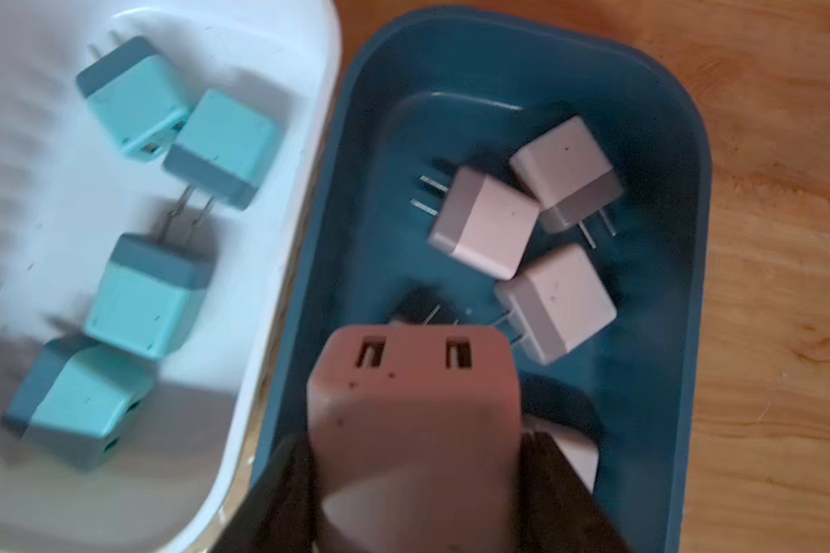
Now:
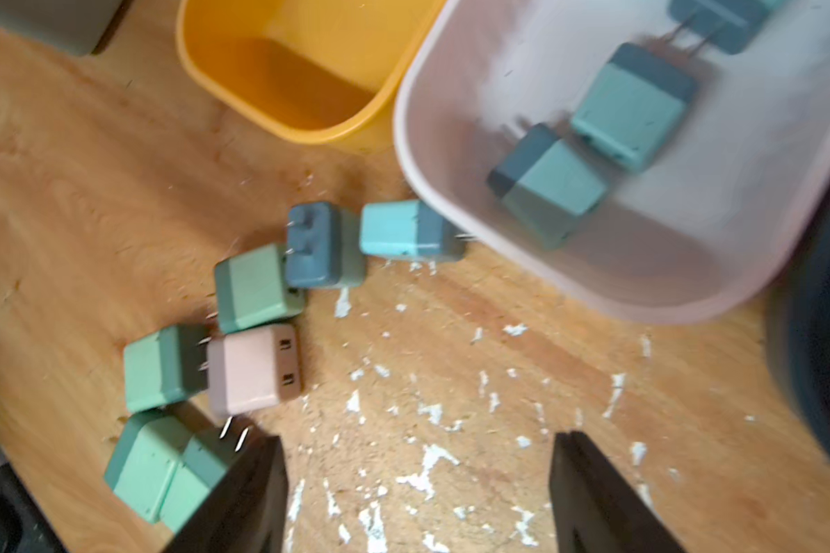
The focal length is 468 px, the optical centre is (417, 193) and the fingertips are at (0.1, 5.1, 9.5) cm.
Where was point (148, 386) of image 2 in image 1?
out of view
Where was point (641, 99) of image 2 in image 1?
[145, 295]
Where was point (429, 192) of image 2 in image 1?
out of view
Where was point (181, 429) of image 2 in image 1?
out of view
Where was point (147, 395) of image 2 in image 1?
out of view
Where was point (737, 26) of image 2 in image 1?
[224, 198]
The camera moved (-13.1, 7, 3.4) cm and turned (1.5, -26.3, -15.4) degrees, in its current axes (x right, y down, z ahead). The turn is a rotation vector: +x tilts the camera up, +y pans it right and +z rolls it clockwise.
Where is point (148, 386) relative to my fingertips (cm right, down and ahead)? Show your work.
Match in image 1: out of view, so can't triangulate
Depth ≈ 28.3 cm
Right of the camera ≈ -16.3 cm
Down from the camera ≈ 10.9 cm
Offset = (right, down, depth) - fingertips = (-16.3, 10.9, 28.3) - (0.1, 5.1, 9.5) = (-16.4, 5.8, 18.8) cm
Is that point where the fingertips would close? no
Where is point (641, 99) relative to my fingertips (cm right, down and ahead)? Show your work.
Match in image 1: (145, 295)
Lens distortion: small
Corrected for the turn = (145, 295) rotated by (-1.5, 26.3, 15.4) degrees = (367, 253)
Parallax in x = 367 - 641 = -274 px
Pixels from centre = 367 - 417 = -50 px
Depth = (focal length * move right - pixels from centre * move ahead) / parallax = (468 * (-13.1) - (-50) * 3.4) / (-274) = (-6130.8 - (-170)) / (-274) = -5960.8 / (-274) = 21.8 cm
Right of the camera ≈ 10.5 cm
Down from the camera ≈ -4.1 cm
Offset = (right, down, depth) - fingertips = (10.5, -4.1, 21.8) - (0.1, 5.1, 9.5) = (10.4, -9.2, 12.3) cm
Is that point where the fingertips would close? no
